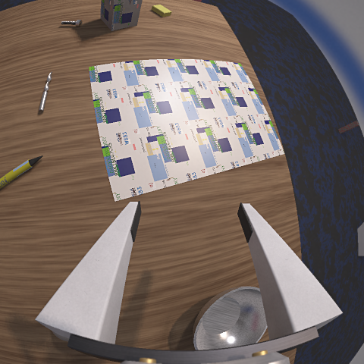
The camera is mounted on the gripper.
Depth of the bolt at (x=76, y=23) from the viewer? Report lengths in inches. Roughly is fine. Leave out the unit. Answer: 9
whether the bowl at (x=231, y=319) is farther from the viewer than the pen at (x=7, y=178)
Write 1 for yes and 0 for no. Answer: 1
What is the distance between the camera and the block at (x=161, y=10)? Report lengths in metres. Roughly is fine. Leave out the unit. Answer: 0.29
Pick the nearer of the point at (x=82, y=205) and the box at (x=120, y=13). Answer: point at (x=82, y=205)
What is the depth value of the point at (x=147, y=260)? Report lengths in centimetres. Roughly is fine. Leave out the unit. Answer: 20
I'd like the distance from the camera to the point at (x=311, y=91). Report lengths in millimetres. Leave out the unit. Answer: 1980
